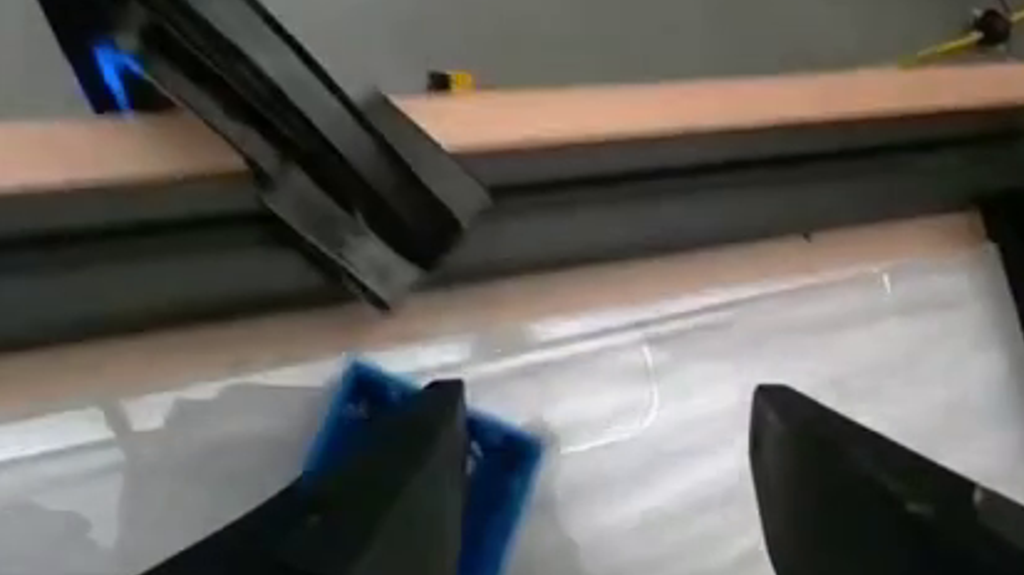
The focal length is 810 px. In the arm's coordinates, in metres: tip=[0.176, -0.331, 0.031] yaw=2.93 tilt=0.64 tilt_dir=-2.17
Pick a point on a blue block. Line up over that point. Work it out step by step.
Blue block: pixel (497, 499)
Going straight down, the gripper lands at: (540, 435)
Error right in the picture ≈ -0.012 m
Error up in the picture ≈ -0.011 m
Picture right, in the arm's axes = (cos(yaw), sin(yaw)) = (cos(2.93), sin(2.93)) = (-0.978, 0.210)
Picture up, in the arm's axes = (-sin(yaw), cos(yaw)) = (-0.210, -0.978)
Move = error right × picture right + error up × picture up = -0.012 × (-0.978, 0.210) + (-0.011) × (-0.210, -0.978) = (0.014, 0.008) m
Goal = tip + move = (0.176, -0.331) + (0.014, 0.008) = (0.190, -0.323) m
Distance to move = √(0.014² + 0.008²) = 0.016 m
Lined up before the move (within 0.02 m)? 0.016 < 0.02, so yes
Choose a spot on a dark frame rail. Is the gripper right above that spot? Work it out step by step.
Dark frame rail: pixel (489, 244)
Going straight down, the gripper lands at: (540, 435)
Error right in the picture ≈ -0.013 m
Error up in the picture ≈ 0.031 m
Picture right, in the arm's axes = (cos(yaw), sin(yaw)) = (cos(2.93), sin(2.93)) = (-0.978, 0.210)
Picture up, in the arm's axes = (-sin(yaw), cos(yaw)) = (-0.210, -0.978)
Move = error right × picture right + error up × picture up = -0.013 × (-0.978, 0.210) + 0.031 × (-0.210, -0.978) = (0.006, -0.033) m
Goal = tip + move = (0.176, -0.331) + (0.006, -0.033) = (0.182, -0.364) m
Distance to move = √(0.006² + (-0.033)²) = 0.034 m
Lined up (within 0.02 m)? 0.034 ≥ 0.02, so no
